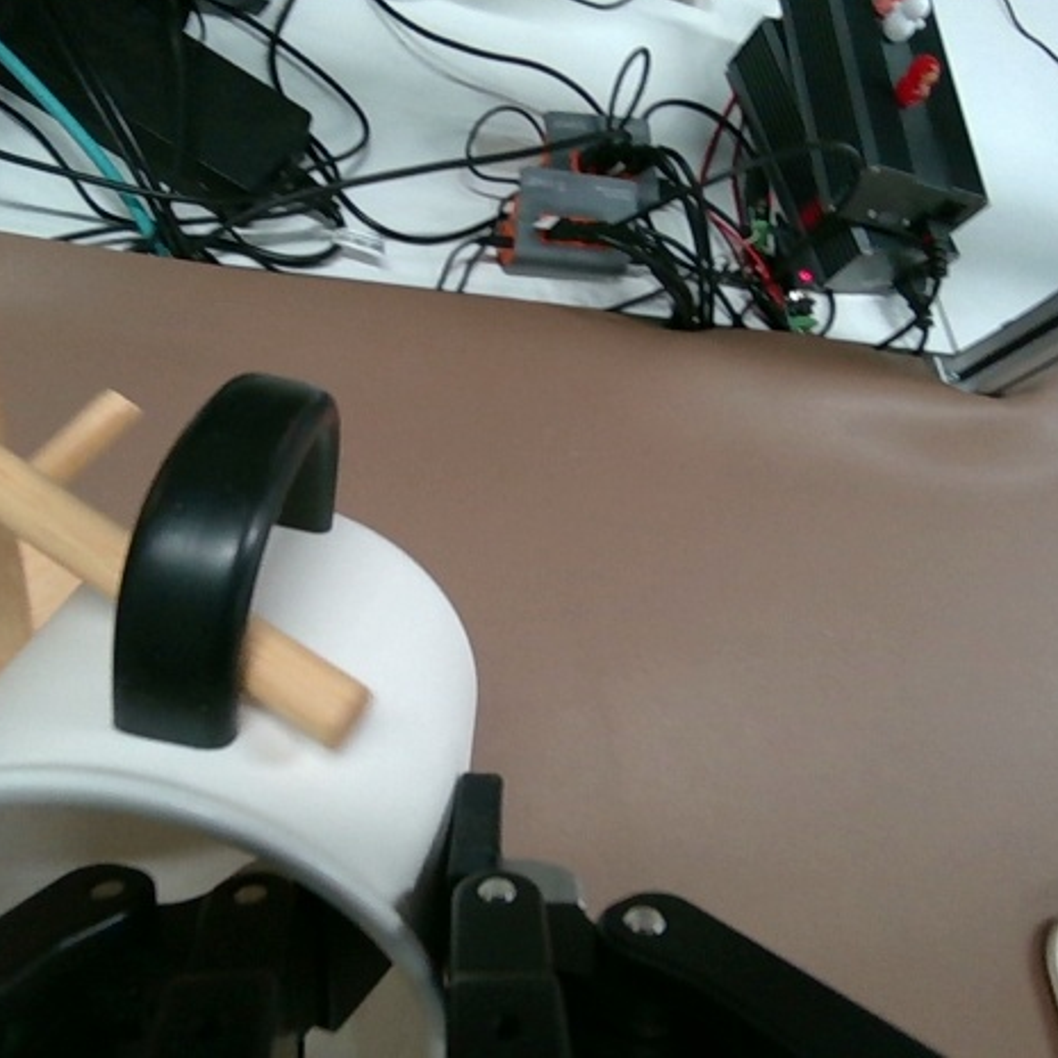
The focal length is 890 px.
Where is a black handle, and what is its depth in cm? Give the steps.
Position in the image: (251, 465)
Endpoints: (138, 734), (296, 383)
Apparent span = √((296 - 138)² + (734 - 383)²) = 385 px
Real span ≈ 5.3 cm
Distance from the camera = focal length × real span / apparent span = 890 × 5.3 / 385 = 12.3 cm
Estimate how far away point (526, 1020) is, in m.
0.087
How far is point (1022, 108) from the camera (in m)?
1.007
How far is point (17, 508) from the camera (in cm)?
13.4
